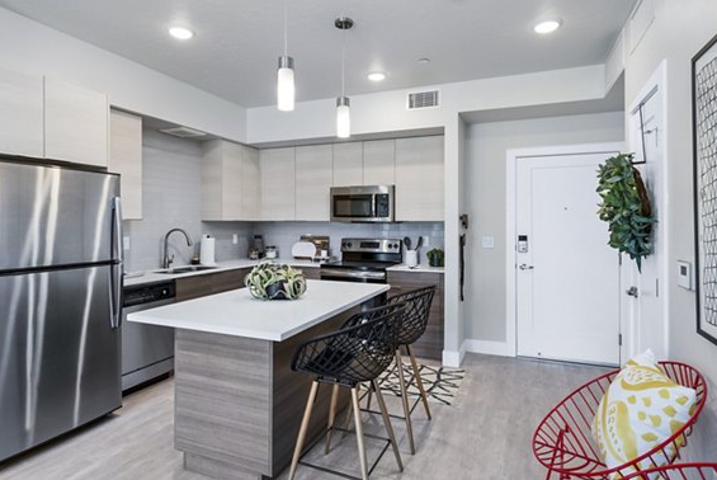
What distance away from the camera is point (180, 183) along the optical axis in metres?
4.50

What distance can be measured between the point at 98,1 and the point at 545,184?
379 centimetres

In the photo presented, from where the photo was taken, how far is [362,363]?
6.61 ft

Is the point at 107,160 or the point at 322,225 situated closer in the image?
the point at 107,160

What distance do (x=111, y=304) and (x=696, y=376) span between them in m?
3.11

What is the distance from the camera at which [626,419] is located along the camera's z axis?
1468 mm

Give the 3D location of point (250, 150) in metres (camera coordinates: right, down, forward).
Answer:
(-1.26, -1.04, 5.08)

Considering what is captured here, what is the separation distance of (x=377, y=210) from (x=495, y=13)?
2.22 metres

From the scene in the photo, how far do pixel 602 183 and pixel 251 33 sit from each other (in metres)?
2.43

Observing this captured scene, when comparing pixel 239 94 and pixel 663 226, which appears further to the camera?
pixel 239 94

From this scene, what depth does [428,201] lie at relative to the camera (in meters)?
4.43

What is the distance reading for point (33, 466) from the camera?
92.1 inches

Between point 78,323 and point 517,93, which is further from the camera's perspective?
point 517,93

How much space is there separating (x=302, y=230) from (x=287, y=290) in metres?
3.00

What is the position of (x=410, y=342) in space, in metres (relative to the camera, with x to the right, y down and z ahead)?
(0.30, 0.60, 2.54)

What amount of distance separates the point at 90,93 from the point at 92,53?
1.46 ft

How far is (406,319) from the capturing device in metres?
2.46

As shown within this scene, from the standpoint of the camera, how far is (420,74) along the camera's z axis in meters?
3.77

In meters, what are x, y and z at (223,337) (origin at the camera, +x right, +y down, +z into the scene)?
(-0.66, 0.48, 2.12)

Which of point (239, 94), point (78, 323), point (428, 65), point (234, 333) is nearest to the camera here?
point (234, 333)

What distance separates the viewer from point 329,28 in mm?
2936

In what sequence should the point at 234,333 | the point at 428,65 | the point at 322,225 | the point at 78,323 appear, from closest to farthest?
the point at 234,333, the point at 78,323, the point at 428,65, the point at 322,225

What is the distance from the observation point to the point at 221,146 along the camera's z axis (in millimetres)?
4630
